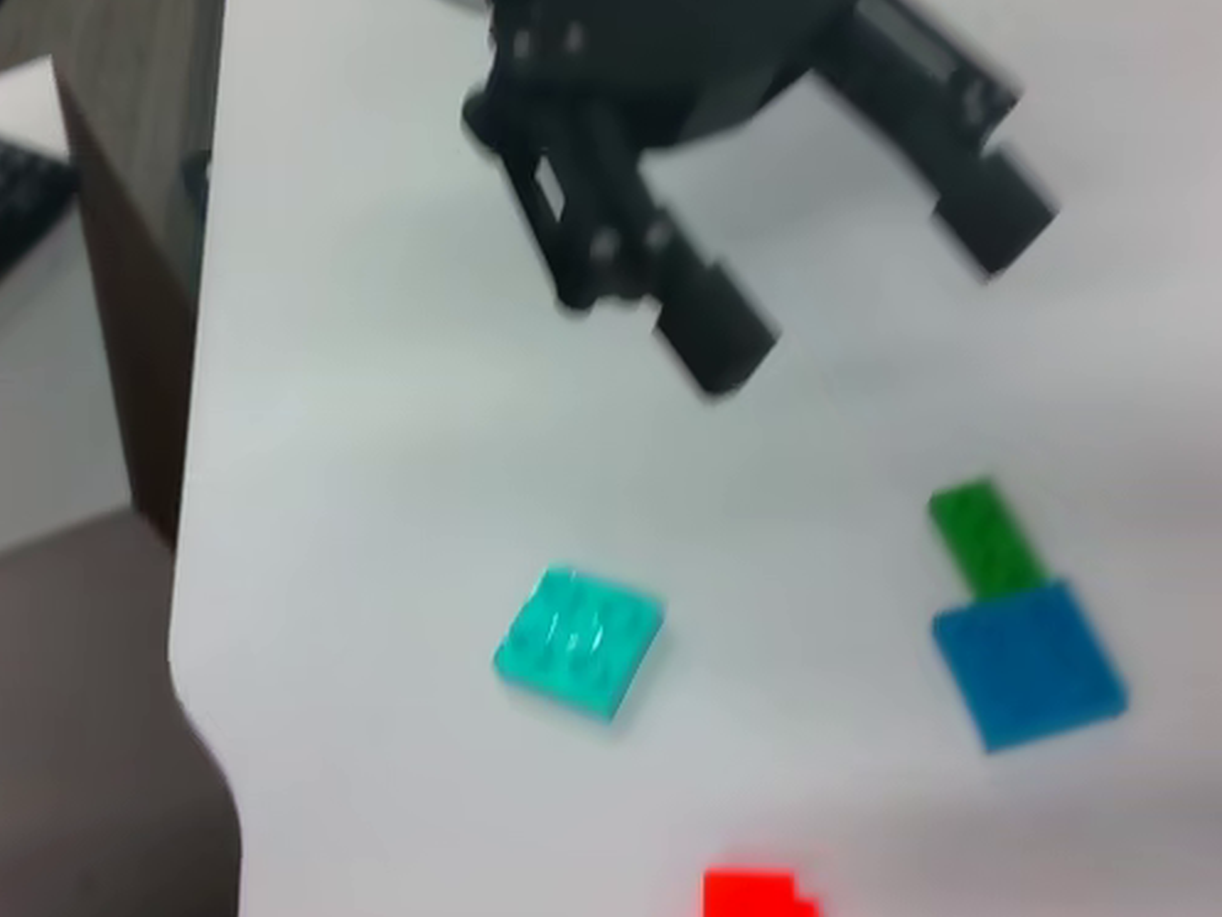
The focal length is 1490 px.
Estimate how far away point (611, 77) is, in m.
0.28
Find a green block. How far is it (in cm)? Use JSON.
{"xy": [992, 554], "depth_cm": 33.9}
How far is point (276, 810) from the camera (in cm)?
35.5
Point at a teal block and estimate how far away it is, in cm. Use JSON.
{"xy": [576, 645], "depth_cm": 35.1}
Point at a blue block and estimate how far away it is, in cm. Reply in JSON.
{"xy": [1036, 677], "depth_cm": 32.2}
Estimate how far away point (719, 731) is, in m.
0.34
